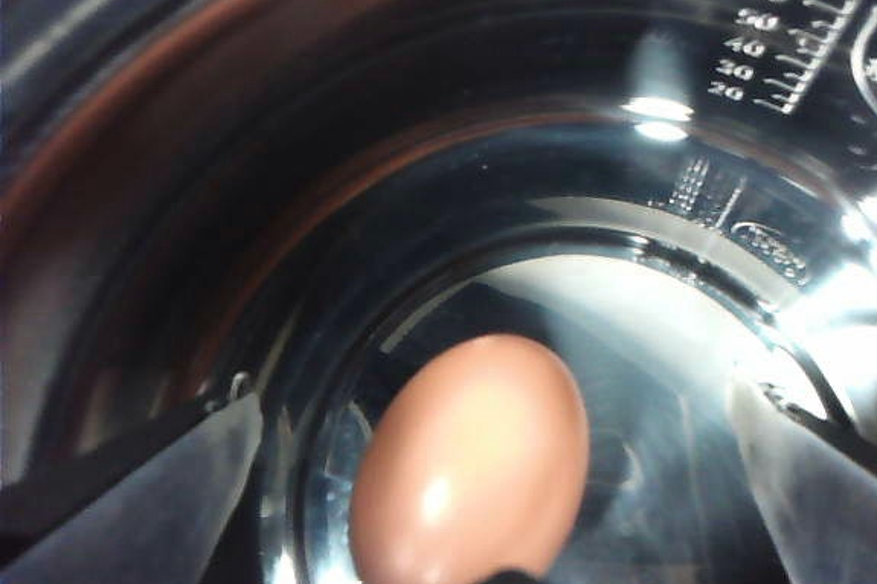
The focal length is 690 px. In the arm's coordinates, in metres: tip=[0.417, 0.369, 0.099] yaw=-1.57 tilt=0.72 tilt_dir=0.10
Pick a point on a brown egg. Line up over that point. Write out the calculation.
Brown egg: pixel (470, 478)
Going straight down, the gripper lands at: (499, 394)
Offset right in the image ≈ -0.003 m
Offset up in the image ≈ -0.016 m
Image right, in the arm's axes = (cos(yaw), sin(yaw)) = (cos(-1.57), sin(-1.57)) = (0.001, -1.000)
Image up, in the arm's axes = (-sin(yaw), cos(yaw)) = (1.000, 0.001)
Move = offset right × image right + offset up × image up = -0.003 × (0.001, -1.000) + (-0.016) × (1.000, 0.001) = (-0.016, 0.003) m
Goal = tip + move = (0.417, 0.369) + (-0.016, 0.003) = (0.401, 0.372) m
Distance to move = √((-0.016)² + 0.003²) = 0.016 m
Already lined up (within 0.02 m)? 0.016 < 0.02, so yes
